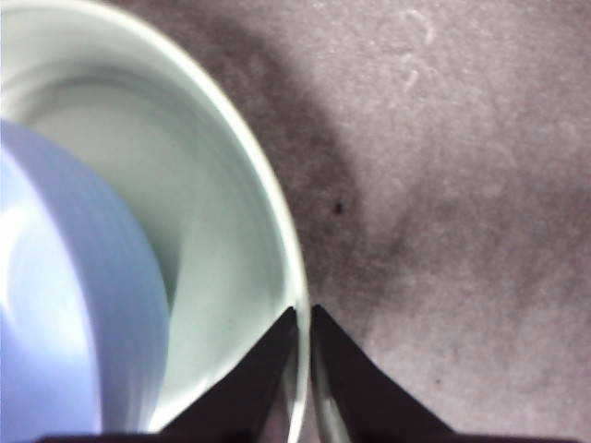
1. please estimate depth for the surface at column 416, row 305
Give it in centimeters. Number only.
12.8
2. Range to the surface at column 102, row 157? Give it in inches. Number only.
6.1
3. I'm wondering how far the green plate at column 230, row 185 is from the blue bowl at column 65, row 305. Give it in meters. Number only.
0.076
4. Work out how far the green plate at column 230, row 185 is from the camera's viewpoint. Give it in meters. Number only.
0.139
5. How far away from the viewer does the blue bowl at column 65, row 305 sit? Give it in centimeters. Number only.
15.1
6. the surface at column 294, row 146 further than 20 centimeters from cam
no
